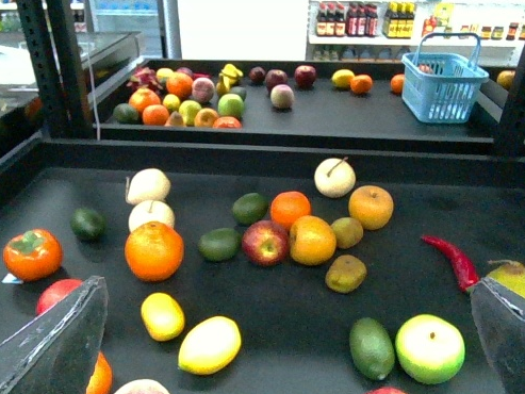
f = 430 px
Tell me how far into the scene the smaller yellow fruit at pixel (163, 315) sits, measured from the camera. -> Roughly 60.4 centimetres.
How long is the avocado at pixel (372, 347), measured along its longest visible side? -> Around 8.6 centimetres long.
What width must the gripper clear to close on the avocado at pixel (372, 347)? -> I'd estimate 5.9 centimetres.
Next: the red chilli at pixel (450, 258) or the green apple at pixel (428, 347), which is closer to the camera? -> Going with the green apple.
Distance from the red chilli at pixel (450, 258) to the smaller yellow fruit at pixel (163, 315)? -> Approximately 52.8 centimetres.
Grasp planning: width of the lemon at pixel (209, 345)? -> 6.5 centimetres, roughly.
